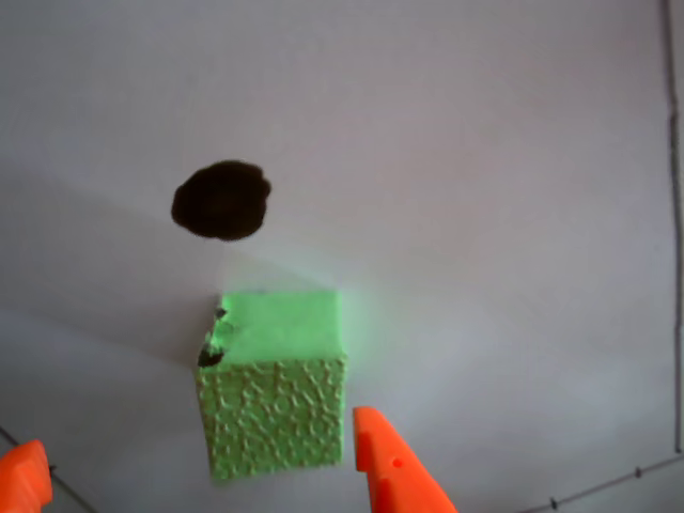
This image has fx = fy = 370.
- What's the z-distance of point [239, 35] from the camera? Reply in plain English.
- 3.4 inches.
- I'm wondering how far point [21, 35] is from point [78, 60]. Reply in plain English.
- I get 0.6 inches.
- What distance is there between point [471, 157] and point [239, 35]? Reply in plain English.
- Straight line: 2.6 inches.
